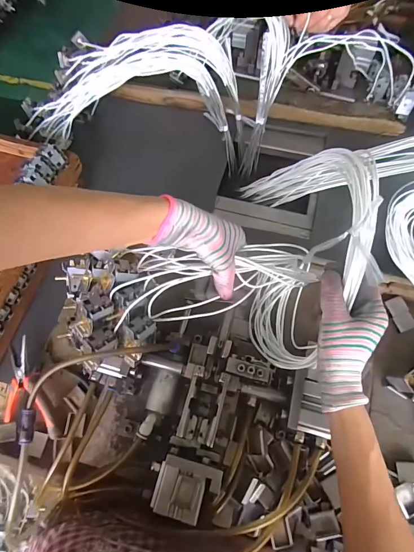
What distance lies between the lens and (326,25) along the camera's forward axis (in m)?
0.710

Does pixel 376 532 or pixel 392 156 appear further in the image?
pixel 392 156

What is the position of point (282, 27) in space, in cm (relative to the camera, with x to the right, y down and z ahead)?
(12.3, -40.6, 56.0)

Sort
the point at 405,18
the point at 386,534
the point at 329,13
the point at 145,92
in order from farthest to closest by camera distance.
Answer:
the point at 405,18 > the point at 145,92 > the point at 329,13 > the point at 386,534

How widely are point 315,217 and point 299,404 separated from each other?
374 mm

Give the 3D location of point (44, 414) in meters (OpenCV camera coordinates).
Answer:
(-0.231, 0.197, 0.488)

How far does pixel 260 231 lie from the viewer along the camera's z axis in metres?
0.657

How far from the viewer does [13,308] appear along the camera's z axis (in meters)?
0.544

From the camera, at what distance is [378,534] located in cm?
29.9

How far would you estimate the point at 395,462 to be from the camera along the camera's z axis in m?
0.462

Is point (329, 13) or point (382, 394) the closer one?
point (382, 394)

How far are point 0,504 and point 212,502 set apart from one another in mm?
973

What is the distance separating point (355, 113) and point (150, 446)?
780 millimetres

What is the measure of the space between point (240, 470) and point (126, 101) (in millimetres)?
758

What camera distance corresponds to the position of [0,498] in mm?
1046

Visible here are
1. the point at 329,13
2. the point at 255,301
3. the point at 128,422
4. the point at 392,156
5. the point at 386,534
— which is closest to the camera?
the point at 386,534

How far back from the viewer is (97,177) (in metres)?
0.723

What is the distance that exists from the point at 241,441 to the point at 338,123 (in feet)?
2.132

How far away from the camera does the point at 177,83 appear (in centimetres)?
80.8

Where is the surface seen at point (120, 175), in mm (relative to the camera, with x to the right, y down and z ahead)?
(-182, -213, 725)

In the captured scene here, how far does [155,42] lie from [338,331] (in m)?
0.594

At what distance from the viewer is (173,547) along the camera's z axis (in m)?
0.383
